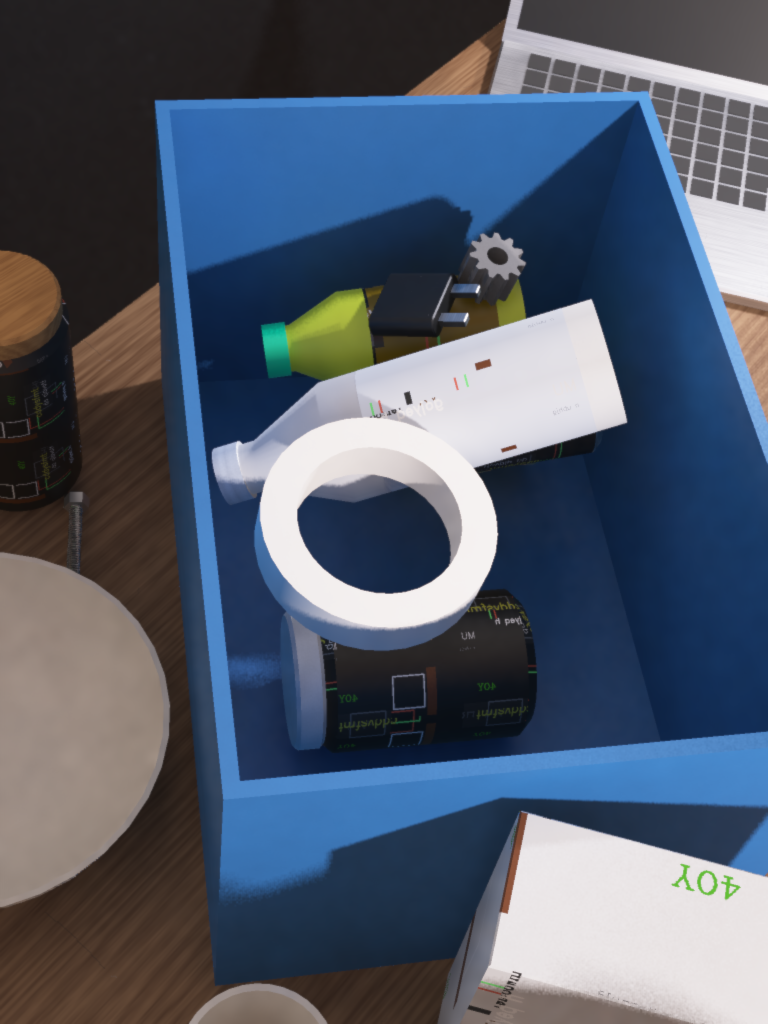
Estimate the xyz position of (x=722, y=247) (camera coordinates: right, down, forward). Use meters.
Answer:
(0.232, -0.182, 1.052)

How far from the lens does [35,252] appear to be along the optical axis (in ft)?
4.093

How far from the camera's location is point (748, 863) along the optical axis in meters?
0.710

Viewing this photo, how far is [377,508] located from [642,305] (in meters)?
0.199

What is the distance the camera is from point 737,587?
2.367 feet

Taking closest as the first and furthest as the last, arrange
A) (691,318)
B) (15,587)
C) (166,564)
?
(691,318) < (15,587) < (166,564)

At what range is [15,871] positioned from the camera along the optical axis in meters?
0.750

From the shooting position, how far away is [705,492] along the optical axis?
75.3cm

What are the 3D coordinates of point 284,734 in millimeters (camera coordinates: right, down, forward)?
(-53, 119, 819)

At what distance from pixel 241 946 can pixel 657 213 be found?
0.420m

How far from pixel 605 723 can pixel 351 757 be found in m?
0.143

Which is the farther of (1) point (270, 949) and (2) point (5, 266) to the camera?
(2) point (5, 266)

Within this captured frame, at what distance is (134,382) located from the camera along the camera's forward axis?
0.947 meters

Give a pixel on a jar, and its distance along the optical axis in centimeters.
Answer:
(413,683), 76.5 centimeters

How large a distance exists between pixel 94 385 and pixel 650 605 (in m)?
0.364

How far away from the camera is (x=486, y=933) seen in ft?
1.968

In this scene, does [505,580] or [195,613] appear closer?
[195,613]

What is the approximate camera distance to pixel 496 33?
1.176 m
